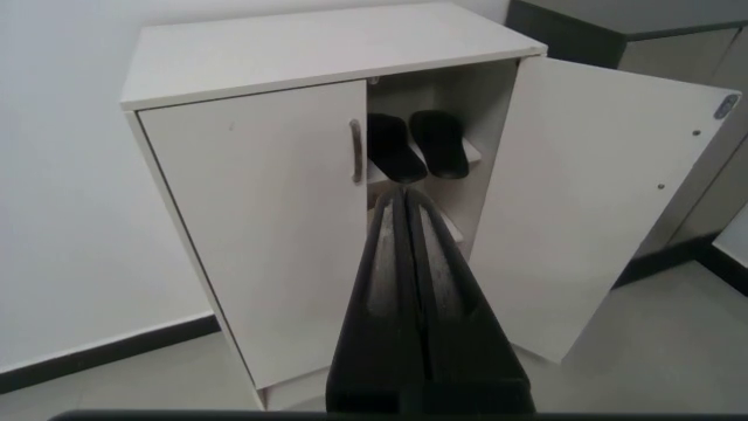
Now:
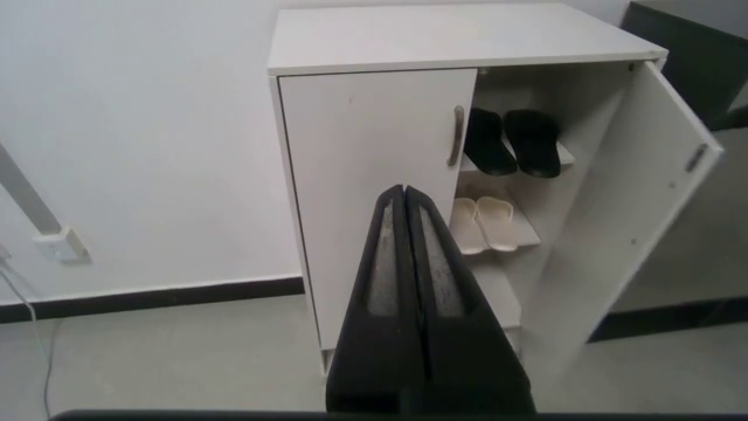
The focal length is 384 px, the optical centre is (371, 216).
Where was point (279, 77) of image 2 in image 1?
[138, 112]
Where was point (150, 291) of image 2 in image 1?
[45, 360]
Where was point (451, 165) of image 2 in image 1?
[357, 181]
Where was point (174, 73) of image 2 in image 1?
[24, 109]
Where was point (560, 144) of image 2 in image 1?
[466, 142]
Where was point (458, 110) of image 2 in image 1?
[354, 124]
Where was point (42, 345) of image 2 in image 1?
out of view
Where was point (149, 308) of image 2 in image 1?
[47, 378]
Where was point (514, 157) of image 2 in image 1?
[423, 161]
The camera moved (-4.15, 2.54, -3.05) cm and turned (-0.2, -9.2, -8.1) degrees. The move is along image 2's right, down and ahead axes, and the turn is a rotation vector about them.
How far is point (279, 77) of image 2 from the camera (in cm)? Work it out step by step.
Same point in image 1: (138, 112)
Lens distortion: small
Corrected for the turn = (138, 112) rotated by (0.2, 9.2, 8.1) degrees = (230, 93)
Parallax in x = 230 − 279 = -49 px
Pixels from centre = 230 − 371 = -141 px
Depth = (focal length × move right − pixels from centre × move ahead) / parallax = (384 × (-4.15) − (-141) × (-3.05)) / (-49) = (-1593.6 − 430.05) / (-49) = -2023.65 / (-49) = 41.3 cm
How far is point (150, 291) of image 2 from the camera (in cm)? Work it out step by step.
Same point in image 1: (45, 360)
Lens distortion: small
Corrected for the turn = (45, 360) rotated by (0.2, 9.2, 8.1) degrees = (125, 304)
Parallax in x = 125 − 150 = -25 px
Pixels from centre = 125 − 371 = -246 px
Depth = (focal length × move right − pixels from centre × move ahead) / parallax = (384 × (-4.15) − (-246) × (-3.05)) / (-25) = (-1593.6 − 750.3) / (-25) = -2343.9 / (-25) = 93.8 cm
